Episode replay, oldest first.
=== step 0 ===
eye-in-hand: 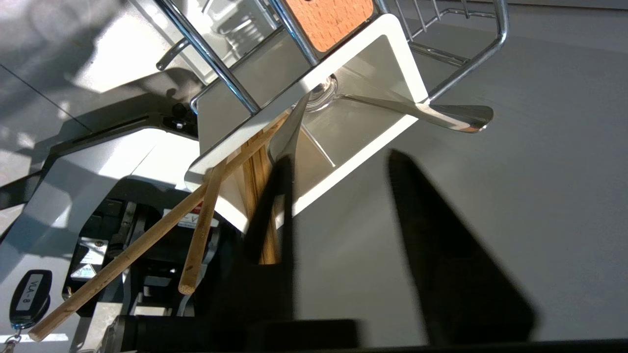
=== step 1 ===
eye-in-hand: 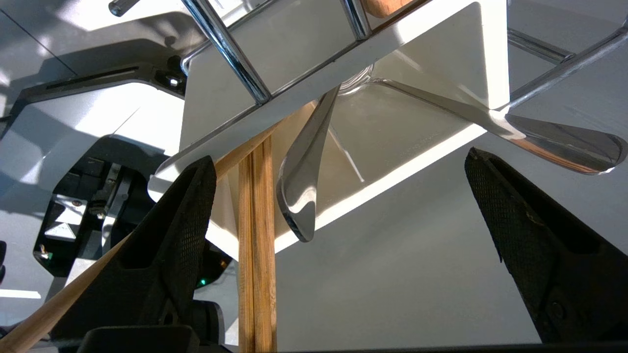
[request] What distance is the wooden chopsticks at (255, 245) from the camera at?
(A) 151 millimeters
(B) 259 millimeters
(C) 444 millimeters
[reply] A
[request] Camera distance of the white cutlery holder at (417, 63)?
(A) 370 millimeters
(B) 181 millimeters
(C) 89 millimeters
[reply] B
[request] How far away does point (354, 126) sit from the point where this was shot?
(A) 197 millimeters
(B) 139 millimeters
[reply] A
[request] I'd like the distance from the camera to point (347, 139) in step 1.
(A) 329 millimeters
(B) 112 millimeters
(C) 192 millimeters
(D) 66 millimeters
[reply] C
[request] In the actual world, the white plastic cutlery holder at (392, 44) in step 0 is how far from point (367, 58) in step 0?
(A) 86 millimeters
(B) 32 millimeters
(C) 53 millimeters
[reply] B
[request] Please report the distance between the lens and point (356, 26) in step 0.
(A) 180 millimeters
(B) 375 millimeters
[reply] A
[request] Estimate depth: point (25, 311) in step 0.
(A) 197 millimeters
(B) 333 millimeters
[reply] B
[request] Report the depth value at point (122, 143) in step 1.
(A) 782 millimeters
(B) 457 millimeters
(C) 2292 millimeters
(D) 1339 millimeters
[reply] B
